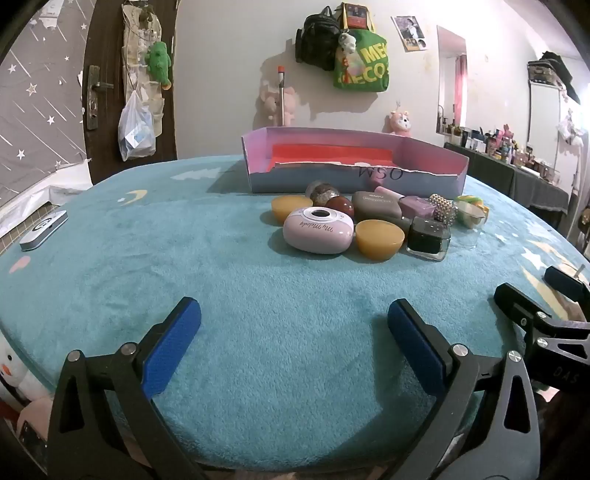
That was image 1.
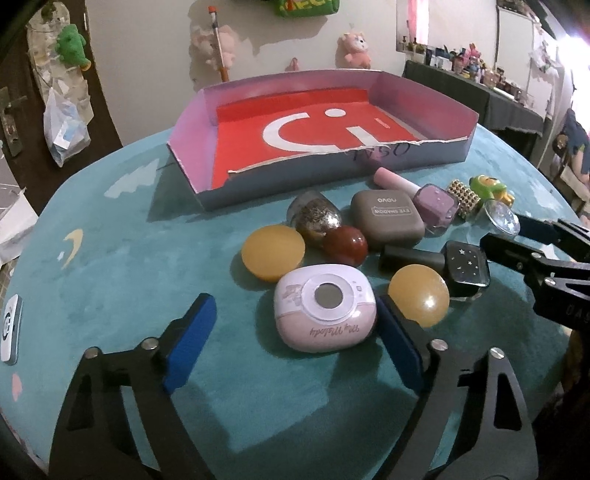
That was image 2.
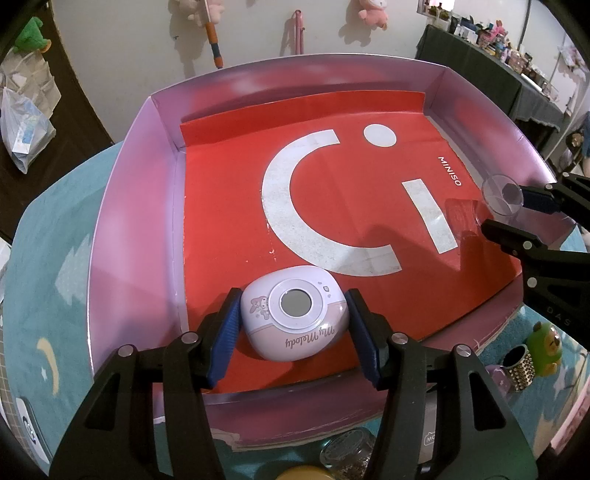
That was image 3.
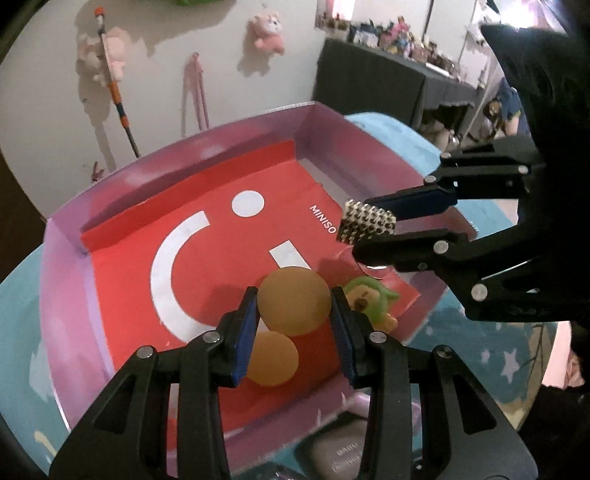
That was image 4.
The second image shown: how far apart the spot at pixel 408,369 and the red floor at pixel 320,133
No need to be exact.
approx. 269 mm
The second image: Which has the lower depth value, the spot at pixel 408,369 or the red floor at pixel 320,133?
the spot at pixel 408,369
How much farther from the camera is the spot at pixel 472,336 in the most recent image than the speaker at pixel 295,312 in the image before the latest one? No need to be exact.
60 mm
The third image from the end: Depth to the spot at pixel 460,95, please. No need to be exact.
approx. 773 mm
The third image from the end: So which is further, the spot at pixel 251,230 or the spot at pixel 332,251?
the spot at pixel 251,230
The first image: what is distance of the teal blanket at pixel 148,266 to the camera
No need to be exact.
approx. 143 mm
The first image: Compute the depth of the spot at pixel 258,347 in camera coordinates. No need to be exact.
approx. 95 mm
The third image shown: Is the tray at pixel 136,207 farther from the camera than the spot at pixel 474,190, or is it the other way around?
the spot at pixel 474,190
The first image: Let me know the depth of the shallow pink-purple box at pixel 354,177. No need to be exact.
approx. 253 mm
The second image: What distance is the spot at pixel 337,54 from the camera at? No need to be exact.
approx. 977 mm
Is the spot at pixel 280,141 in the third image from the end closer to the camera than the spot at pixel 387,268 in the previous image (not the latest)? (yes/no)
no
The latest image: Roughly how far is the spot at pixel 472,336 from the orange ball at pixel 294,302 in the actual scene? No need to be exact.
approx. 196 mm
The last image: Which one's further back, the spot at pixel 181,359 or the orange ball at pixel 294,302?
the orange ball at pixel 294,302
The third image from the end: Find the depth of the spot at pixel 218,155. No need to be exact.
approx. 244 mm
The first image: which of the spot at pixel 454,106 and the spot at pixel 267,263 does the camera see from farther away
the spot at pixel 454,106
